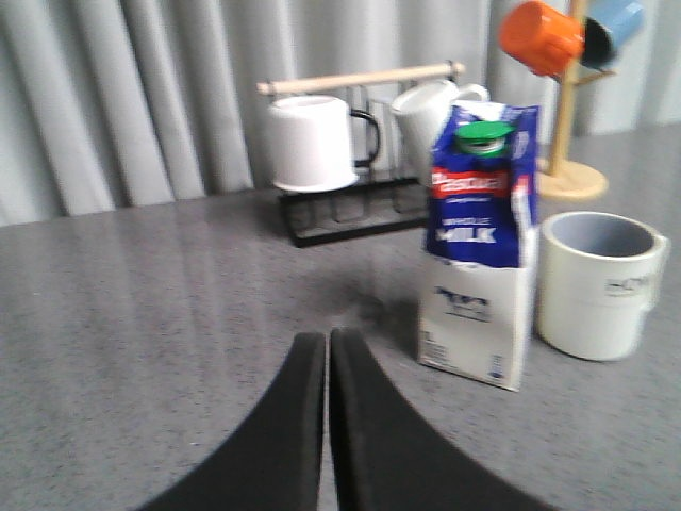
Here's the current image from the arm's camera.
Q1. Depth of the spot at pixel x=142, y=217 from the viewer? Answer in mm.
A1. I'd estimate 701 millimeters.

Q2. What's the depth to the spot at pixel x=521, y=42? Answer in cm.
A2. Roughly 63.5 centimeters from the viewpoint.

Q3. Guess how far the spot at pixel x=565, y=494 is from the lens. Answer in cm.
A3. Around 31.5 centimeters.

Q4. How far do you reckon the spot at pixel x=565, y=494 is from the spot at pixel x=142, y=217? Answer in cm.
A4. 58.4 centimeters

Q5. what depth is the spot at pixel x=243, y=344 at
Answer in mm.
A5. Its depth is about 455 millimeters.

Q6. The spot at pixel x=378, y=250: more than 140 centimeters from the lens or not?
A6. No.

